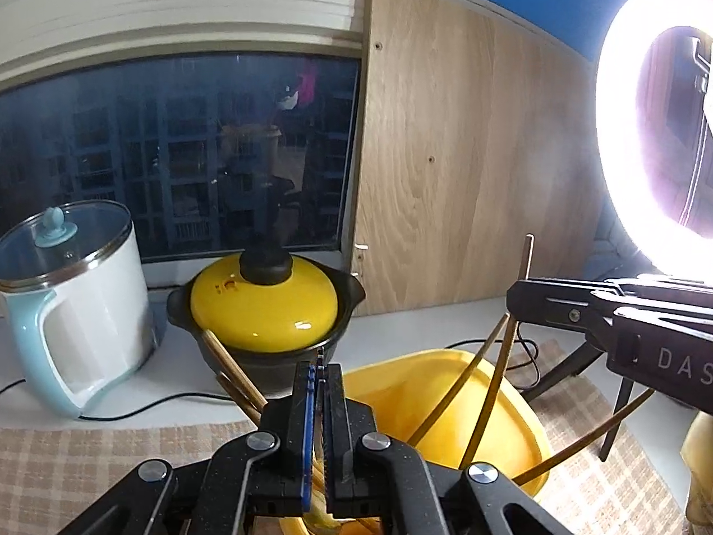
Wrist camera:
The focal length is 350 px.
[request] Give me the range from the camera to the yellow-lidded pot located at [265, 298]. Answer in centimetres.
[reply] ~29.9 cm
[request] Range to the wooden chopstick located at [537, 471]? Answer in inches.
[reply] ~5.1 in
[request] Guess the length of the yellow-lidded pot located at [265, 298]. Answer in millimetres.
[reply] ~141 mm
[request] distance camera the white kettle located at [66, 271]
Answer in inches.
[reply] ~8.9 in
